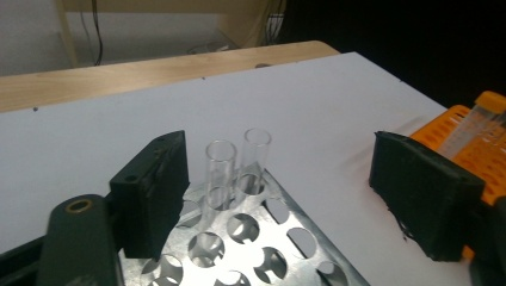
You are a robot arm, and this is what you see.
[INFO] the test tube near (255, 143) depth: 141 millimeters.
[INFO] grip width for the test tube near (255, 143): 14 millimeters.
[INFO] measured distance the orange cap near (491, 100) to the test tube near (255, 143): 218 millimeters.
